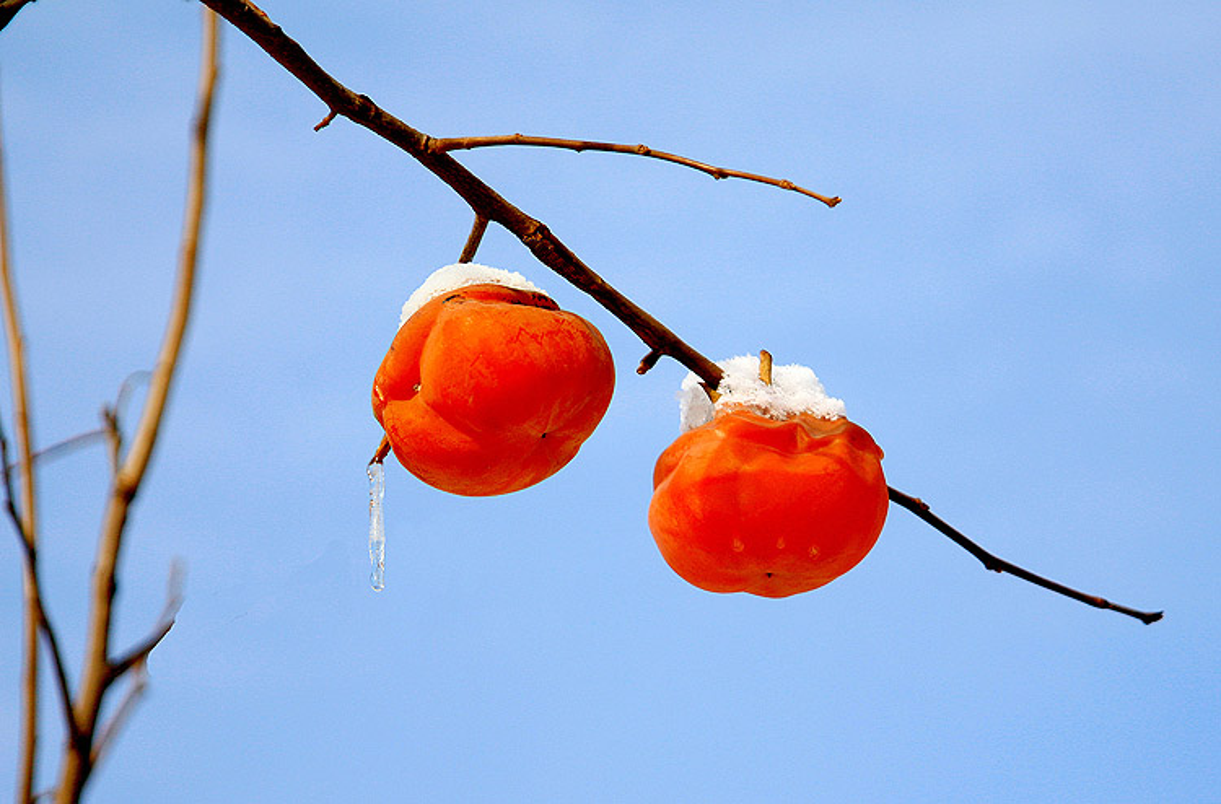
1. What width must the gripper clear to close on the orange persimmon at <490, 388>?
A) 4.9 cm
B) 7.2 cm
B
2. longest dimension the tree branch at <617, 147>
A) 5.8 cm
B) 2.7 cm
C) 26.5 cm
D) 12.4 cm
D
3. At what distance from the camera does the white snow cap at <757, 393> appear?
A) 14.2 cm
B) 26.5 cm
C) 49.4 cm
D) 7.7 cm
C
